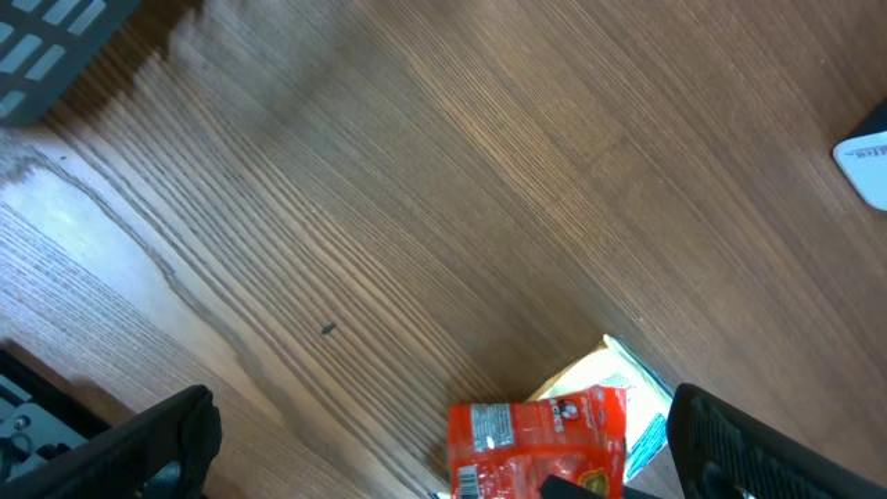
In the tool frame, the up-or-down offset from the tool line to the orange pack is 8.4 inches down.
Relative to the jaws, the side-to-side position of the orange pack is 2.3 inches right.
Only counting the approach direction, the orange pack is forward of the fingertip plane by 6.9 inches.
